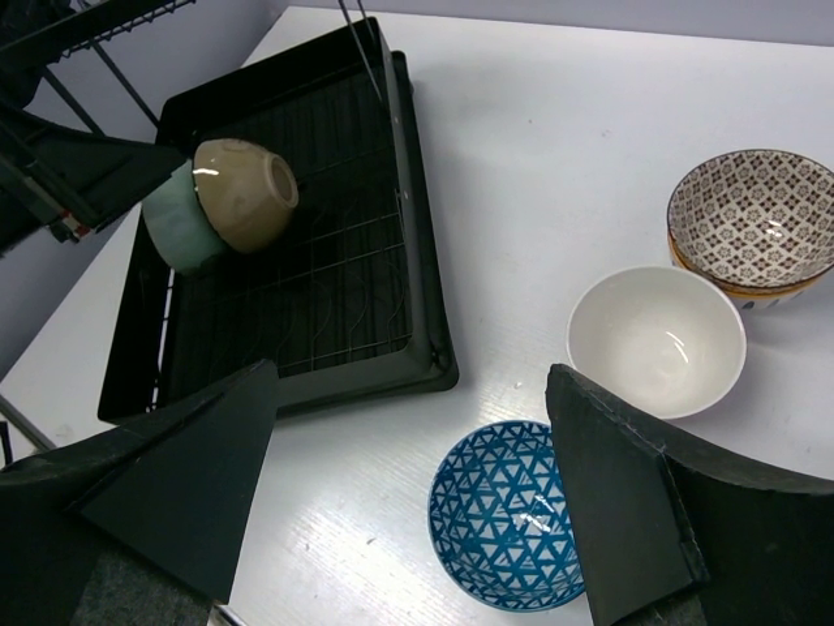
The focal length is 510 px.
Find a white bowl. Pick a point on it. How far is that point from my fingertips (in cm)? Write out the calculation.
Where the fingertips would meet: at (408, 374), depth ≈ 14.9 cm
White bowl: at (656, 333), depth ≈ 40.1 cm
Ahead = object depth − fingertip depth = 40.1 − 14.9 = 25.2 cm
Right of the fingertips ≈ 18.5 cm
Down from the fingertips ≈ -0.1 cm
Straight-line distance = √(ahead² + right² + down²) = √(25.2² + 18.5² + (-0.1)²) = 31.3 cm
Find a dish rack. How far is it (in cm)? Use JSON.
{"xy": [340, 303], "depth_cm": 49.6}
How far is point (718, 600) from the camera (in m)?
0.064
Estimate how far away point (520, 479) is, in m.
0.379
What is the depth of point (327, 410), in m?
0.483
